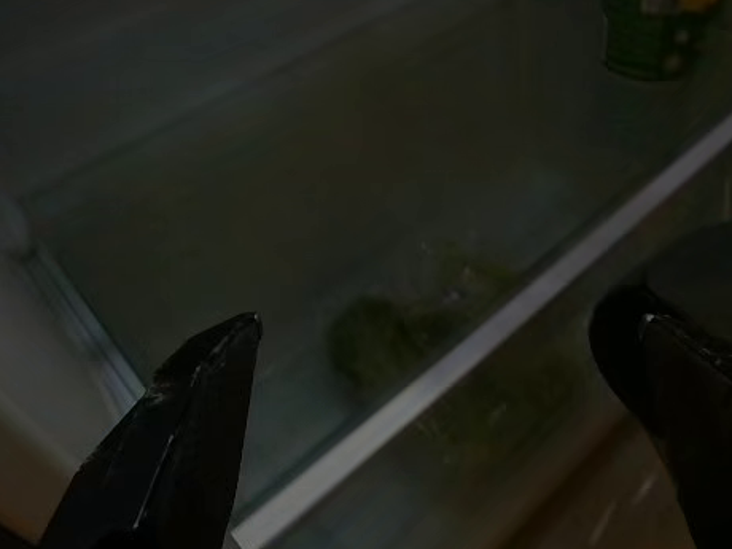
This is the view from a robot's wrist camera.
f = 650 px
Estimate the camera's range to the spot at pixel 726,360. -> about 8.4 centimeters
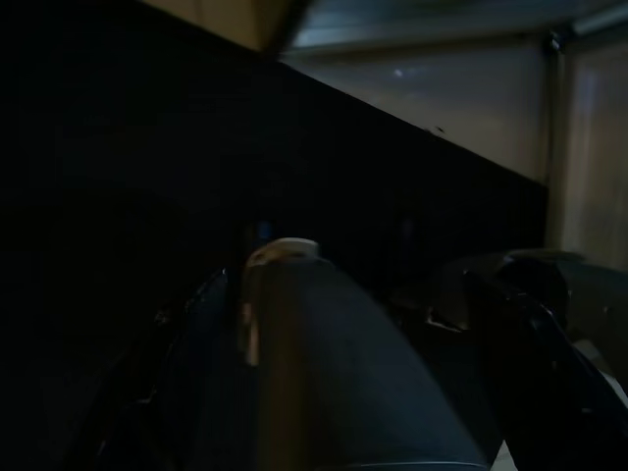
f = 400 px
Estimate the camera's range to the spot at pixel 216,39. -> about 58.8 centimeters
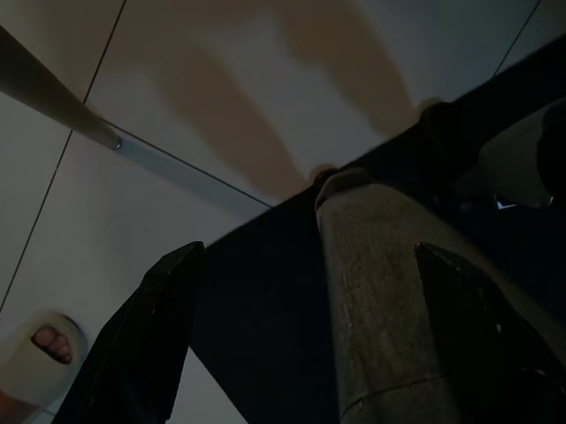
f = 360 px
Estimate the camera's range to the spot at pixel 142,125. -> about 54.8 centimeters
